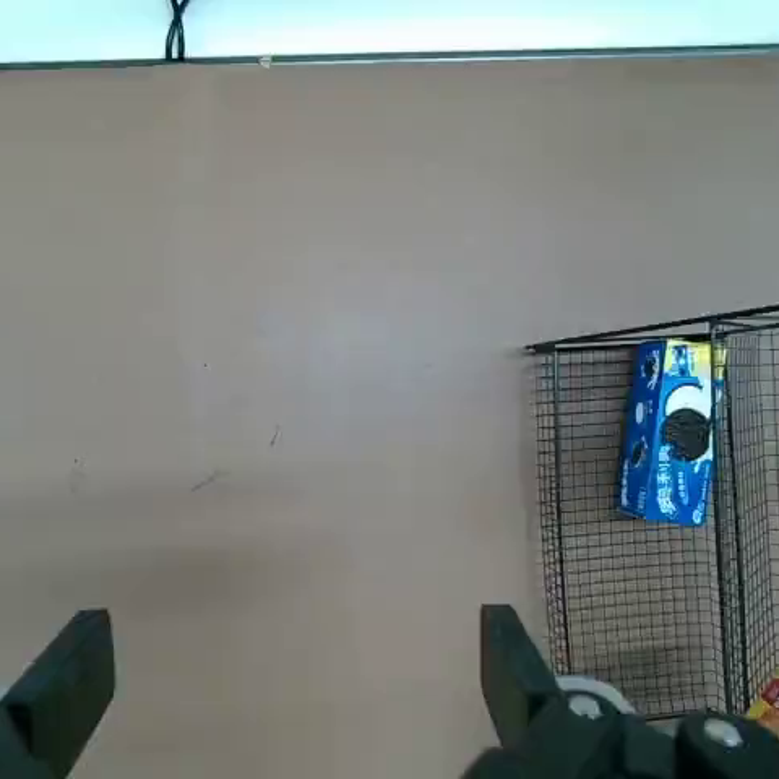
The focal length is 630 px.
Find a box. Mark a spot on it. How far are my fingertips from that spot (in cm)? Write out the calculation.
Where the fingertips would meet: at (302, 612), depth ≈ 15.6 cm
Box: at (667, 434), depth ≈ 59.0 cm
Forward = object depth - fingertip depth = 59.0 - 15.6 = 43.4 cm
Right of the fingertips ≈ 32.1 cm
Down from the fingertips ≈ -1.5 cm
Straight-line distance = √(forward² + right² + down²) = √(43.4² + 32.1² + (-1.5)²) = 54.0 cm
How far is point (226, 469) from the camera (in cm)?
61.8
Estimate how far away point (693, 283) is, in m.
0.662
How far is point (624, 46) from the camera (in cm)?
65.8
